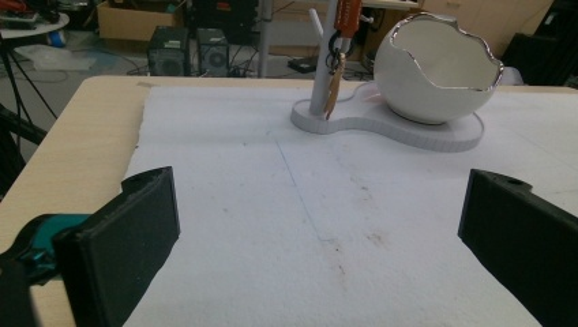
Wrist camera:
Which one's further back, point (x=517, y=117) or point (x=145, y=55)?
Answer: Point (x=145, y=55).
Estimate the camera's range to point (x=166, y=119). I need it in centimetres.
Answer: Around 31.0 centimeters.
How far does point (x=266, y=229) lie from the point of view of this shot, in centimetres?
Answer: Around 21.1 centimeters.
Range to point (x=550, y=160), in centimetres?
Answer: Around 34.9 centimeters.
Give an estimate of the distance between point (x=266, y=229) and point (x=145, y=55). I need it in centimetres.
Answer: Around 238.9 centimeters.
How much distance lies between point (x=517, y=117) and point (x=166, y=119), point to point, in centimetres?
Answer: Around 48.9 centimeters.
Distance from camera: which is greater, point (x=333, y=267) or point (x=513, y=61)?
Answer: Point (x=513, y=61).
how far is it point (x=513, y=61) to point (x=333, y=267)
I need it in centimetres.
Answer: Around 336.9 centimeters.
